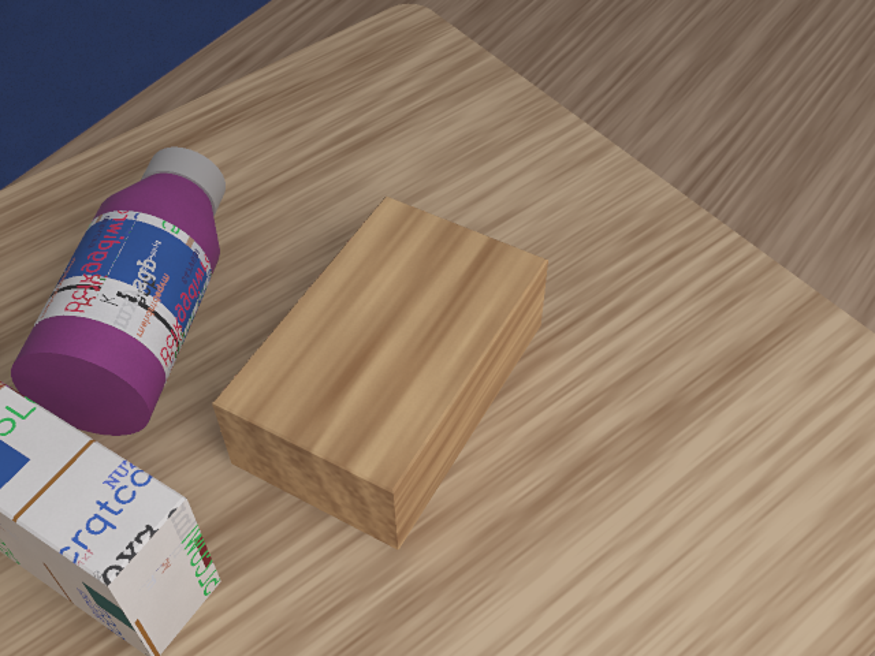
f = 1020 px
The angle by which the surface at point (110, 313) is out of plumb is 69 deg.
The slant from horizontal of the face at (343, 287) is 0 deg.
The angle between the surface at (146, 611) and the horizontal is 90 deg.
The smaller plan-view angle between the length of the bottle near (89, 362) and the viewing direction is 11 deg.
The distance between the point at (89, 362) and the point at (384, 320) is 9.3 cm.
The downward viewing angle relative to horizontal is 52 deg.
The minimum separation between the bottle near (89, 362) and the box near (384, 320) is 2.6 cm.
